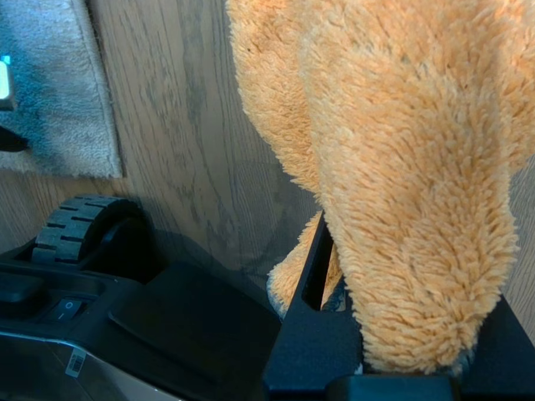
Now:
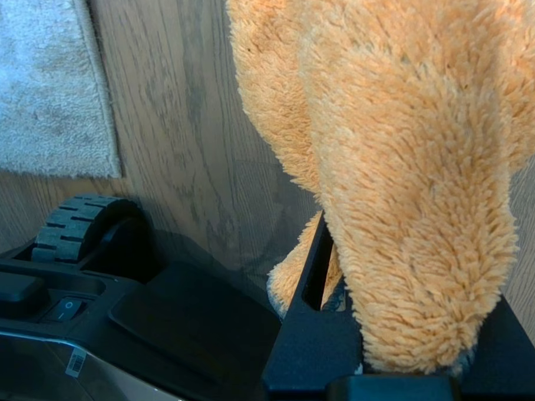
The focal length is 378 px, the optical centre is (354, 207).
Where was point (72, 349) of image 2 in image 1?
[71, 349]
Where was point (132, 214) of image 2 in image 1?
[133, 214]
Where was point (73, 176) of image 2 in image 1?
[75, 175]
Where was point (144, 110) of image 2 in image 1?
[144, 110]
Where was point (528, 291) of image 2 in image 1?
[529, 292]
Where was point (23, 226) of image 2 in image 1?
[24, 226]
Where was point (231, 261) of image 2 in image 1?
[231, 261]
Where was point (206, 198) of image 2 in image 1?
[206, 198]
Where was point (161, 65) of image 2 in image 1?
[161, 65]
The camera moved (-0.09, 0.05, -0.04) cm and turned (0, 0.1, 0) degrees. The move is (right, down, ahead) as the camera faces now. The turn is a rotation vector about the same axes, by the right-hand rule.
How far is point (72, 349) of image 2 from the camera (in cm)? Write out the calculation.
In image 1: (71, 349)
Lens distortion: small
Without the rotation = (71, 349) rotated by (0, -0.1, 0) degrees = (70, 349)
Parallax in x = 70 − 72 = -2 px, too small to triangulate
Depth by eye ≈ 31.2 cm
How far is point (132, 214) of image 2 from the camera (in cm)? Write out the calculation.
In image 1: (133, 214)
Lens distortion: small
Without the rotation = (133, 214) rotated by (0, -0.1, 0) degrees = (132, 214)
Parallax in x = 132 − 132 = 0 px, too small to triangulate
Depth by eye ≈ 48.4 cm
